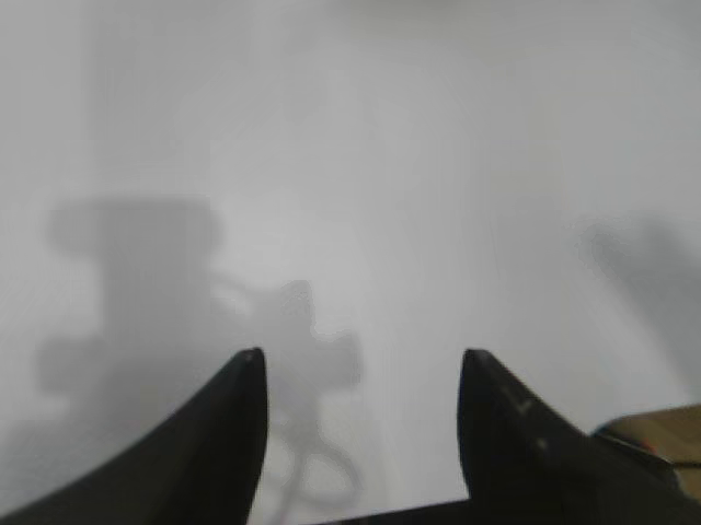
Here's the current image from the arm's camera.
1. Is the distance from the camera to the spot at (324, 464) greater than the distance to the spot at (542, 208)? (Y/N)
N
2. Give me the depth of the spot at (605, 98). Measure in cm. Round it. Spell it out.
Thirty-one centimetres
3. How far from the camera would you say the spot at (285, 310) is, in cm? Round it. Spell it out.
Twenty-six centimetres
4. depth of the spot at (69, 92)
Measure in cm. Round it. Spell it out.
Twenty-nine centimetres
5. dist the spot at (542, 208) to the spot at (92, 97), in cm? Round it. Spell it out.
Twenty-four centimetres
